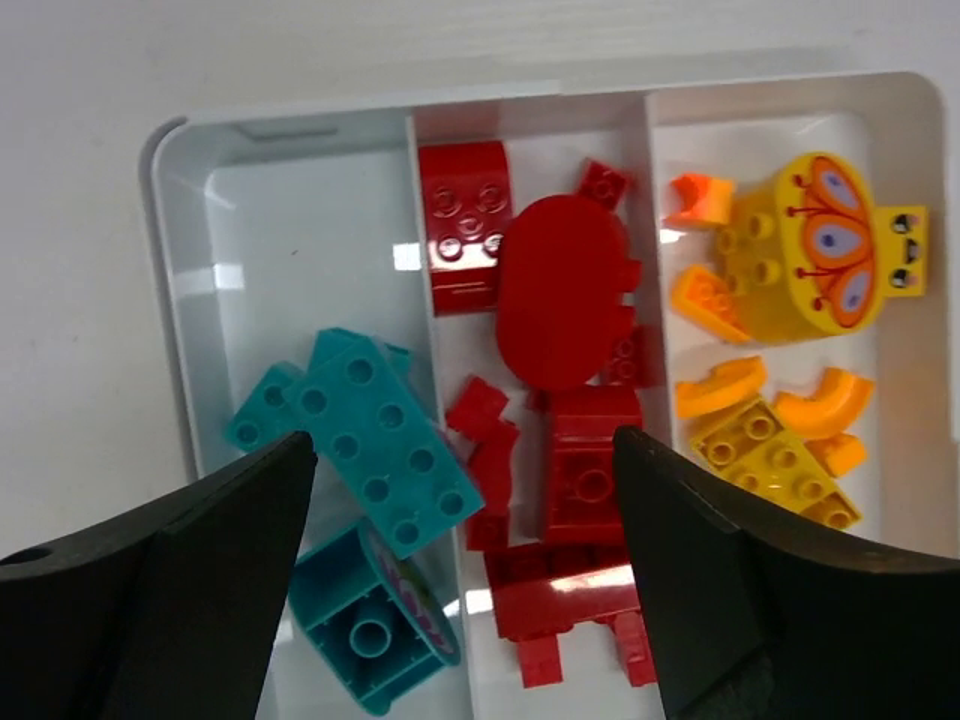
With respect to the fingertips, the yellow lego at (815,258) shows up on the right side of the frame.
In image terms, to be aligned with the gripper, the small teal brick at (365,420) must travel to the right.
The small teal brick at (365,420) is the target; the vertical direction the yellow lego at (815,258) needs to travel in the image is down.
